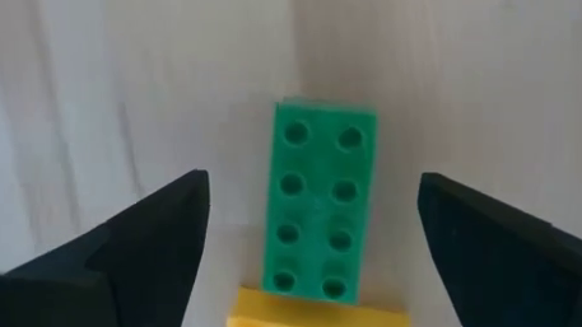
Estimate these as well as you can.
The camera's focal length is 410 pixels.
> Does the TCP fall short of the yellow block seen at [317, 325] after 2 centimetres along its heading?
no
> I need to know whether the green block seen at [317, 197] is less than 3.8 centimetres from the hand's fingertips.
yes
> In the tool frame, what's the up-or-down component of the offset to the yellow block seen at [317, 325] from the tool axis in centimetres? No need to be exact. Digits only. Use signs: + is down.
+6
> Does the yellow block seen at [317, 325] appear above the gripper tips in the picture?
no
